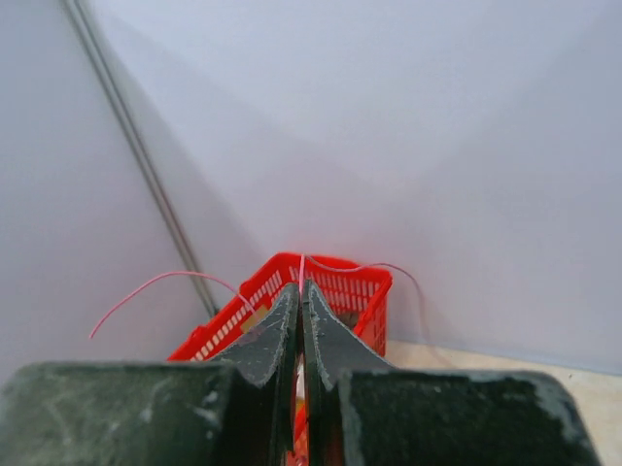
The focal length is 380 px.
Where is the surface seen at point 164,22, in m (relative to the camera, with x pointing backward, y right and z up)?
(-0.772, -0.299, 0.438)

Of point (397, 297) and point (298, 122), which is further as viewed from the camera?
point (397, 297)

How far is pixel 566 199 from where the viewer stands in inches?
25.26

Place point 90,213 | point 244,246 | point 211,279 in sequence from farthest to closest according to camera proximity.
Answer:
point 211,279 → point 244,246 → point 90,213

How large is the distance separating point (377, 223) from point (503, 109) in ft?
1.071

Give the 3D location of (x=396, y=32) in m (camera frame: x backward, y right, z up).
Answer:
(-0.609, 0.137, 0.329)

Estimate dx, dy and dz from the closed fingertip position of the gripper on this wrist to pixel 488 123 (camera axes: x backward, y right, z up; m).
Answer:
(-0.479, 0.298, 0.207)

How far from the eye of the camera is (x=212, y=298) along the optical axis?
1232mm

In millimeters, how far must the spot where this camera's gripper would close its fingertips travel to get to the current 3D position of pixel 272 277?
822

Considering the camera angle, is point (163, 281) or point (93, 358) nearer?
point (93, 358)

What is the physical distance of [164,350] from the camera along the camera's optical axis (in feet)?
3.571

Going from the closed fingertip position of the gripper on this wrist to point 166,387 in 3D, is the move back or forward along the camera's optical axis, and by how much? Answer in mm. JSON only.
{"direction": "back", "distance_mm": 117}

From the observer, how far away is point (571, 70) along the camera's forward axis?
54.3 centimetres

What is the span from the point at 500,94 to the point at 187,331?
102.3 cm

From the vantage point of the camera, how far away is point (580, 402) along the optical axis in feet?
2.439

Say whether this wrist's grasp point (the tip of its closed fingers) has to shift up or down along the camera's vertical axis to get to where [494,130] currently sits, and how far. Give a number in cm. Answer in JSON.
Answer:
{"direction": "up", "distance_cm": 19.6}

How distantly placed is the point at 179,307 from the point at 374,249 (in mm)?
626

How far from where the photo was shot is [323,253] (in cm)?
93.8

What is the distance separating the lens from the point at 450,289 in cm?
83.9

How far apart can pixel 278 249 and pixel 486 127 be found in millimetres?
564

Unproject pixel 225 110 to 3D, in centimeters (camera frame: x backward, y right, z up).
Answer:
(-82.6, -18.5, 27.5)

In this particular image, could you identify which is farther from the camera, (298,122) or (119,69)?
(119,69)

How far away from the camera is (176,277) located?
3.676ft

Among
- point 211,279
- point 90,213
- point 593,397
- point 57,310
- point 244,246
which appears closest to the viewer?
point 593,397

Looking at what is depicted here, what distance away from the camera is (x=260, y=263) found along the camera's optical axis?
1.052 m

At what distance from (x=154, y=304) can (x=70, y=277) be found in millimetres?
251

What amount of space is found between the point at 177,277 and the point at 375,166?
688 millimetres
